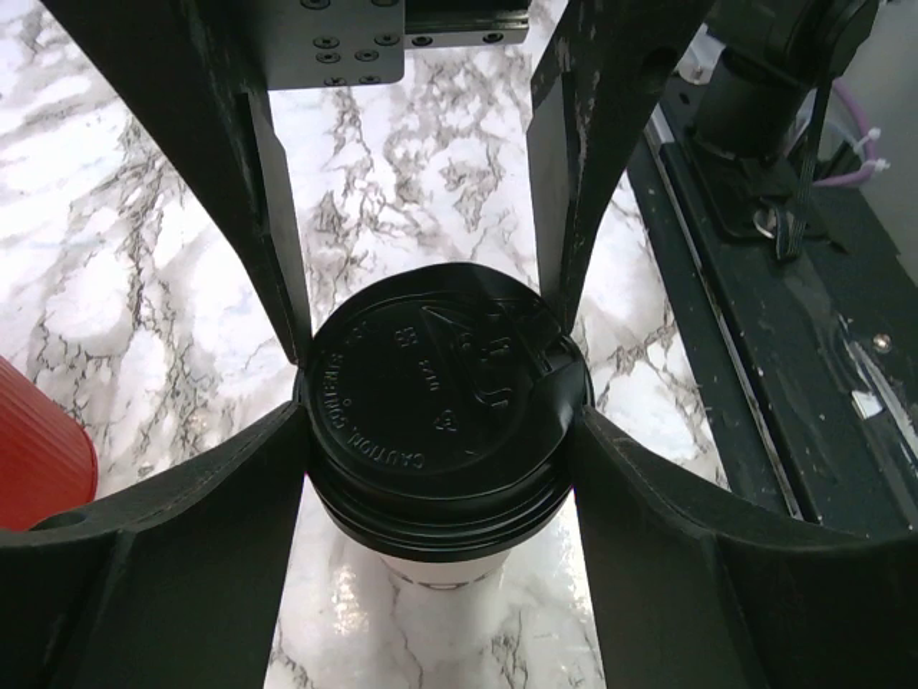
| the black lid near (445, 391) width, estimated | 70 millimeters |
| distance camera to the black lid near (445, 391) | 149 millimeters |
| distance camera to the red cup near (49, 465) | 225 millimeters |
